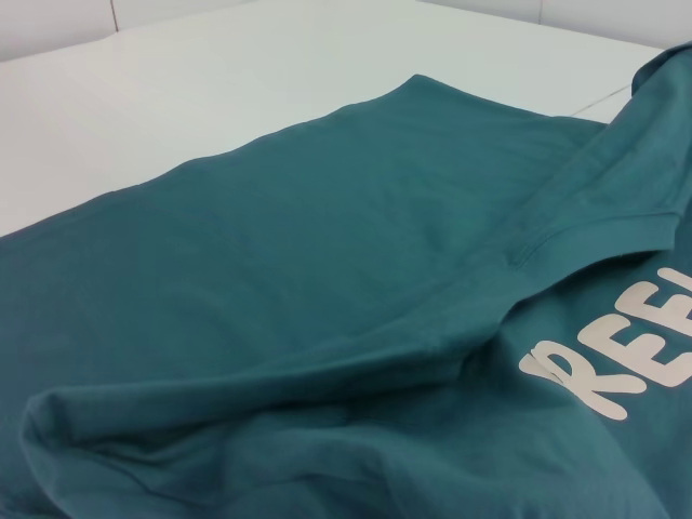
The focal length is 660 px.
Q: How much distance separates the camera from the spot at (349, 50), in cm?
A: Roughly 78.0 cm from the viewpoint.
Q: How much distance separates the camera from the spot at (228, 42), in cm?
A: Roughly 81.1 cm from the viewpoint.
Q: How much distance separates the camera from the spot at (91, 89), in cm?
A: Roughly 67.9 cm from the viewpoint.
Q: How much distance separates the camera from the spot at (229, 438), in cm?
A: Roughly 28.3 cm from the viewpoint.
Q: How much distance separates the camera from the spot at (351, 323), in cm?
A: Roughly 35.1 cm from the viewpoint.
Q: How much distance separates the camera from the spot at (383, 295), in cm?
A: Roughly 37.1 cm from the viewpoint.
